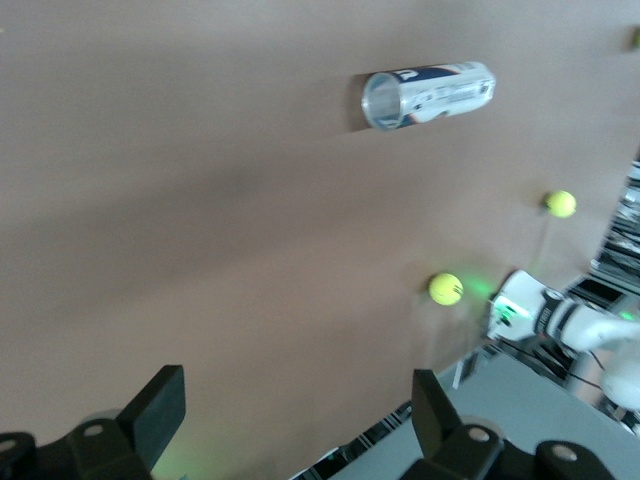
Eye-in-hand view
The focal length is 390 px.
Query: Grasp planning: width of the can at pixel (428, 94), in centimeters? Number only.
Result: 7.1
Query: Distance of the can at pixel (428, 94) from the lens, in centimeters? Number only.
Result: 52.1
